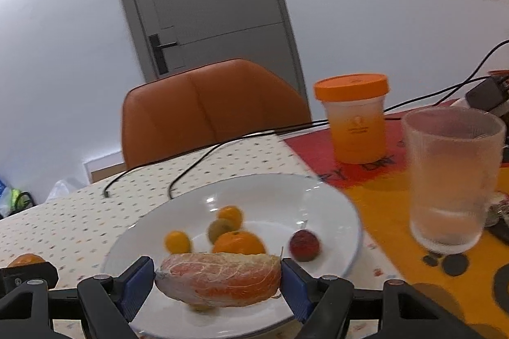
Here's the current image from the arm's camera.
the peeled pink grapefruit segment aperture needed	2.4 cm
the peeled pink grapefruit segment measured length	5.3 cm
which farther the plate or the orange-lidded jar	the orange-lidded jar
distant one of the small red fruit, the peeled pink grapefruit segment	the small red fruit
